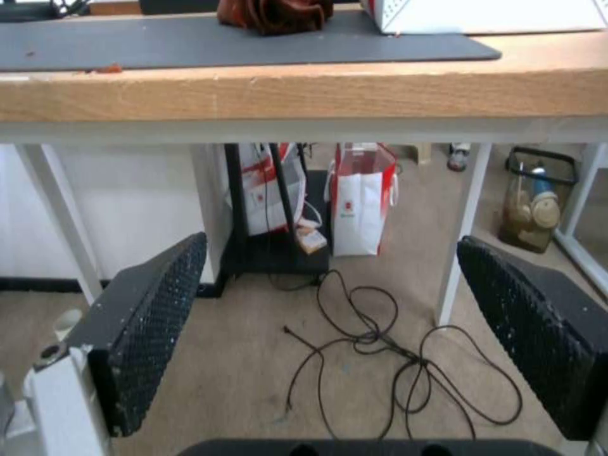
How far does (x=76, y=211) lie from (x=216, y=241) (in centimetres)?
48.2

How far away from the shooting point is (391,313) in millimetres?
1111

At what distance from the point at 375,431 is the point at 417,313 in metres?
0.38

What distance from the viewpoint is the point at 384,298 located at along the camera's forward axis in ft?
3.80

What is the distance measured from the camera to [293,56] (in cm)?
23.1

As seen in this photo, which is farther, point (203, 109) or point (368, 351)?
point (368, 351)

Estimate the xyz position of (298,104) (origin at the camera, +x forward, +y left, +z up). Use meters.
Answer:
(0.200, 0.005, 0.062)

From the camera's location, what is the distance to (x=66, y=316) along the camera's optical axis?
107.2 cm

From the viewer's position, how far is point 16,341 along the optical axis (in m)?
1.08

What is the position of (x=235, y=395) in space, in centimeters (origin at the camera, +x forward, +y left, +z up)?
(94.2, 21.7, -37.8)

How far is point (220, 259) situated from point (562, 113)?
1151mm

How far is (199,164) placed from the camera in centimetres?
102.9

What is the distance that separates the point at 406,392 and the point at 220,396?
565 millimetres

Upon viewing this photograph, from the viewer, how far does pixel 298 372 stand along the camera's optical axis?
979 mm

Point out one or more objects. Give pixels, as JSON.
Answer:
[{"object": "towel", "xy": [275, 15]}]

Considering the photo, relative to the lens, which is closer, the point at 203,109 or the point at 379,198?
the point at 203,109

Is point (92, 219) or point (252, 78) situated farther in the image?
point (92, 219)

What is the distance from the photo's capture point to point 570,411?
77 mm
